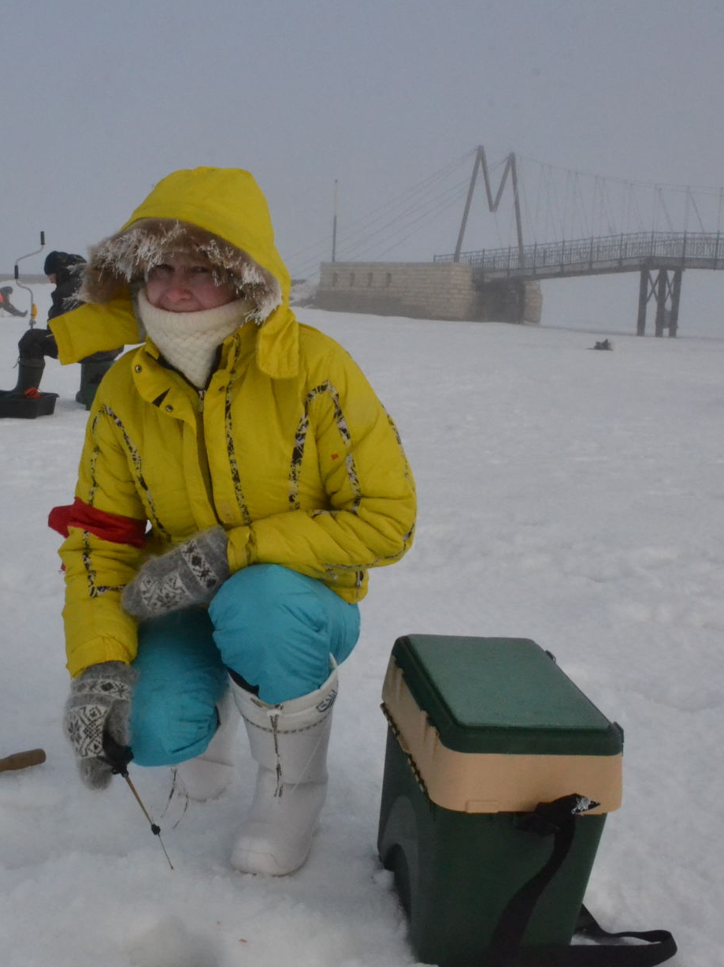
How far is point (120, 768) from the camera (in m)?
1.68
